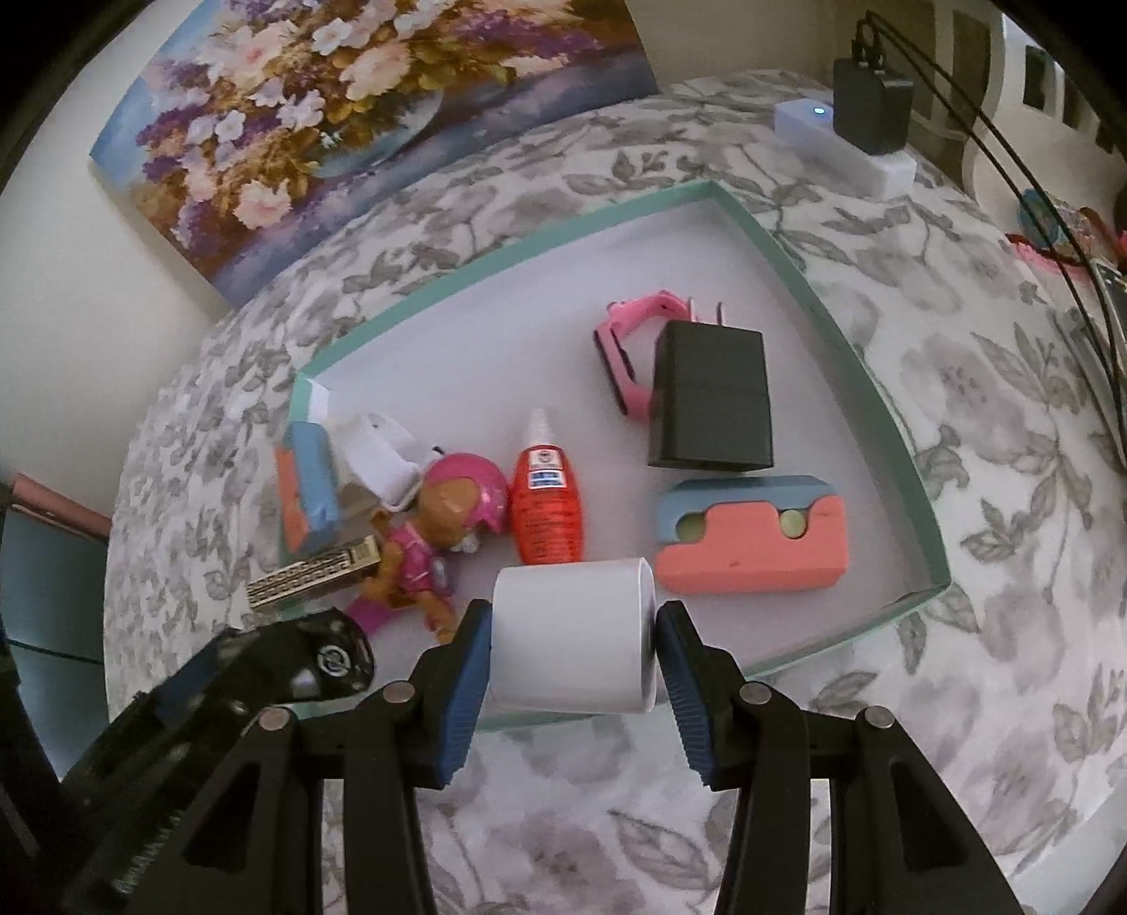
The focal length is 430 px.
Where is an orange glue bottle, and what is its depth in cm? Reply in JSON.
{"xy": [546, 504], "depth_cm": 16.6}
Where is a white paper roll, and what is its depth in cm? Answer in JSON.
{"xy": [573, 652], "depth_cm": 10.5}
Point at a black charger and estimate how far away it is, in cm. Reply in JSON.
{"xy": [712, 395], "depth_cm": 13.8}
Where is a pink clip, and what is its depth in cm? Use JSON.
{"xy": [618, 360], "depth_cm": 17.6}
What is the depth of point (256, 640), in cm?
11.1
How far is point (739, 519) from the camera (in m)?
0.140
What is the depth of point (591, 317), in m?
0.211
